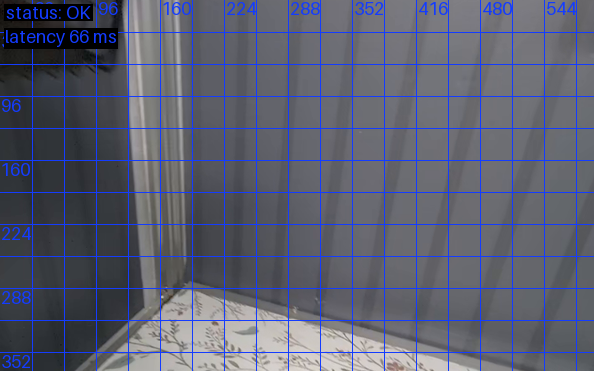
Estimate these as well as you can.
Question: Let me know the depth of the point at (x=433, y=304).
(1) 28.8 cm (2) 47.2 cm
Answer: 2

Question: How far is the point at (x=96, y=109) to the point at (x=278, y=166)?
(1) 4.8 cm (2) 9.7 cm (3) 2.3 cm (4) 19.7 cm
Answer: 4

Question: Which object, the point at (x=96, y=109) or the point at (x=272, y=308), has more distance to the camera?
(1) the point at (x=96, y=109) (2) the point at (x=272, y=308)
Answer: 2

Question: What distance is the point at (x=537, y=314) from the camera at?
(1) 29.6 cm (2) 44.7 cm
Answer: 2

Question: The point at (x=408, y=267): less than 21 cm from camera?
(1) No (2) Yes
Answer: 1

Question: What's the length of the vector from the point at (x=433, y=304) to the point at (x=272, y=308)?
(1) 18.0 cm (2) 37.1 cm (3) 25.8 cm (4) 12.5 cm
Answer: 1

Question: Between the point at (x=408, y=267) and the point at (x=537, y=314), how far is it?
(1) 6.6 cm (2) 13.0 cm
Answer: 2

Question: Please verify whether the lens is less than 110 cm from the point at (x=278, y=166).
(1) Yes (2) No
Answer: 1

